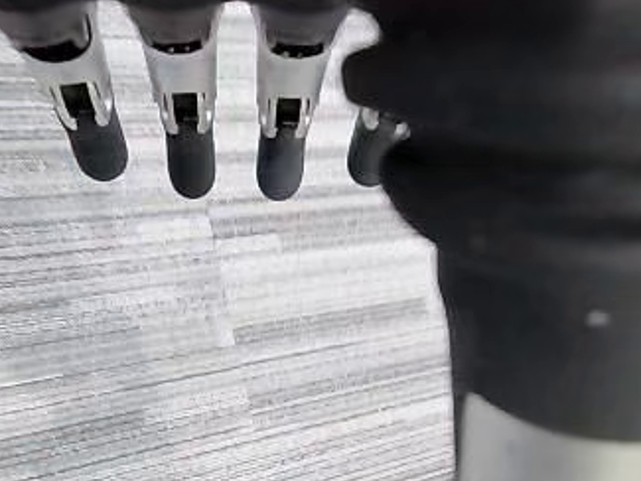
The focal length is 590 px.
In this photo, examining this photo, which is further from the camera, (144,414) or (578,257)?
(144,414)

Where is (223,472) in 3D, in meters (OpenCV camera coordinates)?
(-0.091, 0.219, 0.536)

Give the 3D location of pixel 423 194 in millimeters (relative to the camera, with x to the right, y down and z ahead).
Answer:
(11, -5, 66)

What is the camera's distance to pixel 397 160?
0.229ft

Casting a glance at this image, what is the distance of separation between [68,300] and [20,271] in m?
0.05

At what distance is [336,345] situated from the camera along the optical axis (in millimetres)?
616

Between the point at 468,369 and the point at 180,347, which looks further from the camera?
the point at 180,347

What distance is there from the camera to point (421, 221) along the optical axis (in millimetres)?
68

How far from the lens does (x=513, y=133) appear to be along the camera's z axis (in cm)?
5.4

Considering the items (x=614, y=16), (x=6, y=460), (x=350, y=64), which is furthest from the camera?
(x=6, y=460)

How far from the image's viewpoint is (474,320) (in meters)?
0.07

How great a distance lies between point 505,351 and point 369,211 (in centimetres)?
61.0

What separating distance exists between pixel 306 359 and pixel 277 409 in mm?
59

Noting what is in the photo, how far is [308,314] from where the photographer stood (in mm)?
612

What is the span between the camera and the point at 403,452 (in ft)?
2.04

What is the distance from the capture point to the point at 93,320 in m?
0.52

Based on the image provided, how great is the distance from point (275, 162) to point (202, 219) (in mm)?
388

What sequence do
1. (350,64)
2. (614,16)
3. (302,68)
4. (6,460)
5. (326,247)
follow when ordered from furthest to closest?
(326,247) > (6,460) > (302,68) > (350,64) > (614,16)

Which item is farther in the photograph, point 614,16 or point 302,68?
point 302,68

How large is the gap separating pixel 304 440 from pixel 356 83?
55.2cm

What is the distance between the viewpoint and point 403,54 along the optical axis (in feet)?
0.20

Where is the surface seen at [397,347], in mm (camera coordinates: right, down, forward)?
(82, 116, 645)
